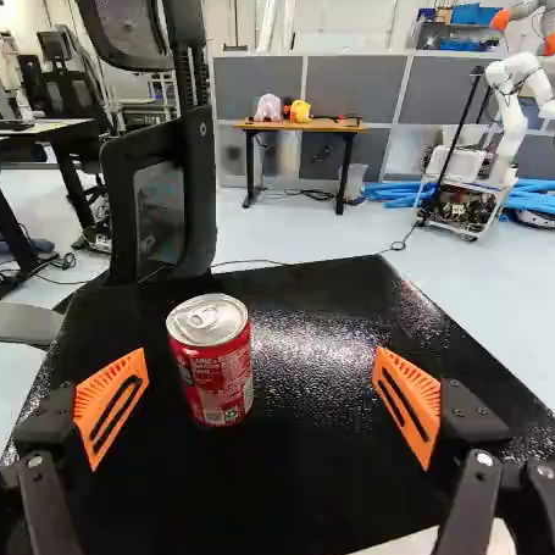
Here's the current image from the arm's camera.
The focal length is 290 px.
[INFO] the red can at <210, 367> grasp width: 5.2 centimetres
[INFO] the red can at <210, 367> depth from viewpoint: 19.4 centimetres
